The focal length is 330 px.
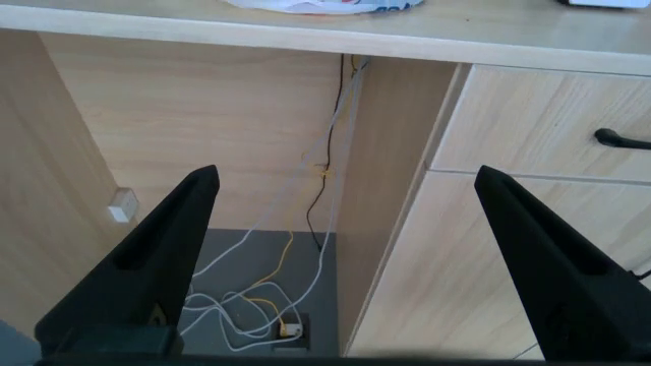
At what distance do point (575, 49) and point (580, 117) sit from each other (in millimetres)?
99

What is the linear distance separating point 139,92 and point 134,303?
2.916 feet

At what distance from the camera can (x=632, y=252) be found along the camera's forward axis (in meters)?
0.547

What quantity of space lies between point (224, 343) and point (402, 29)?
977mm

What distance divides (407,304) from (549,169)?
1.159 feet

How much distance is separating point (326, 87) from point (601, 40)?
0.565 metres

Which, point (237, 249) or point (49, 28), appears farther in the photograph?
point (237, 249)

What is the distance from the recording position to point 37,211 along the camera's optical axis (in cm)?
74.8

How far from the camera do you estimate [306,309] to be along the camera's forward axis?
1052mm

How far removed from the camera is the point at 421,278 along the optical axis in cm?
57.1

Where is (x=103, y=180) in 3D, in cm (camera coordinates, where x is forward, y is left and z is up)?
(96.8, 64.3, 3.4)

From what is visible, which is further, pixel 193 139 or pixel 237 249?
pixel 237 249

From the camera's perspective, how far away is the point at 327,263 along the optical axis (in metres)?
1.145

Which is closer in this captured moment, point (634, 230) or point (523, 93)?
point (523, 93)

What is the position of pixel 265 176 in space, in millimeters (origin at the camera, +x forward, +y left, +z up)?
(1024, 177, 47)

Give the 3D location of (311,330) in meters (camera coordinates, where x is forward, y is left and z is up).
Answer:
(1.017, 0.037, -0.423)

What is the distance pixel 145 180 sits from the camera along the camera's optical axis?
1036 millimetres

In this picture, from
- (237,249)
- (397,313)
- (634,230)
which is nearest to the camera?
(634,230)

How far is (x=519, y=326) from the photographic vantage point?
2.472ft

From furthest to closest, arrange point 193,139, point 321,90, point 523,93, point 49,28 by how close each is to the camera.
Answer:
point 193,139 → point 321,90 → point 523,93 → point 49,28

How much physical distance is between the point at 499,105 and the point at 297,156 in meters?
0.667

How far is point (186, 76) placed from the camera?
78.4 cm

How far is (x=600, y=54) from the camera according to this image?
30.5 cm
